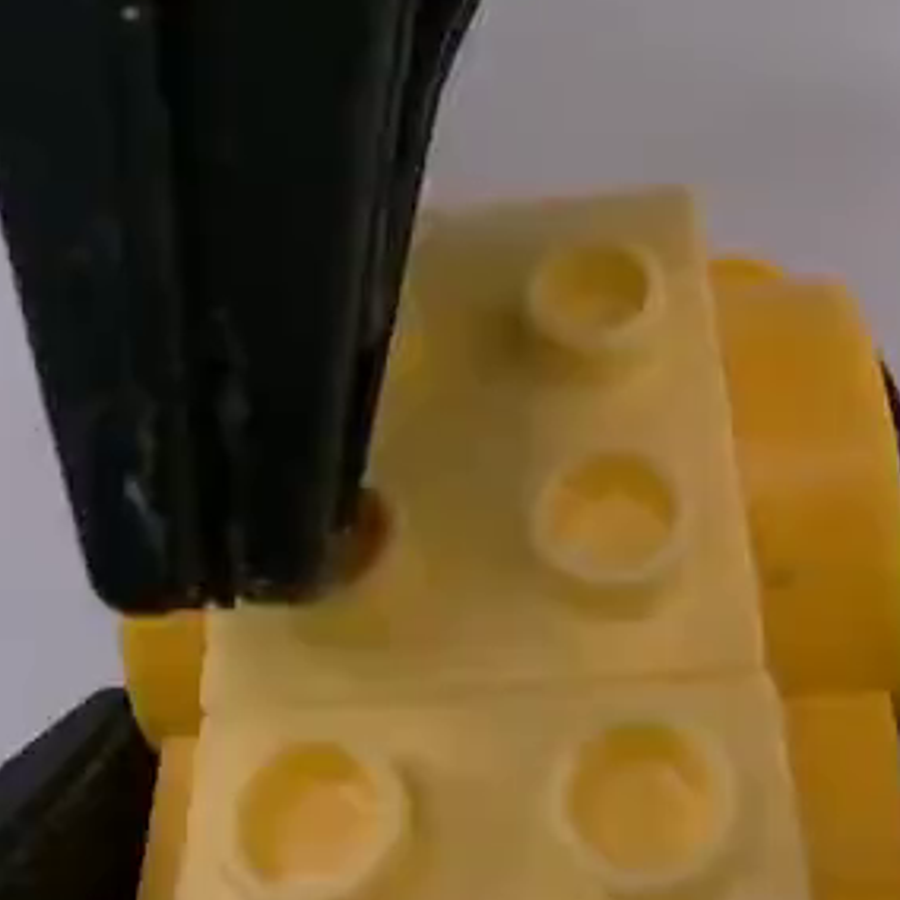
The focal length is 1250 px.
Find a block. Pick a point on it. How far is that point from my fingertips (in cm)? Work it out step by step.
Where the fingertips would meet: pixel (554, 755), depth: about 9.5 cm
Block: pixel (552, 863), depth: about 6.2 cm
Forward = object depth - fingertip depth = 6.2 - 9.5 = -3.3 cm
Right of the fingertips: about 0.0 cm
Down from the fingertips: about -0.6 cm
Distance = sqrt(forward^2 + right^2 + down^2) = sqrt((-3.3)^2 + 0.0^2 + (-0.6)^2) = 3.4 cm
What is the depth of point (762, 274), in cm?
9.8
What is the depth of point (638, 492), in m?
0.075
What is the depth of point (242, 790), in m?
0.065
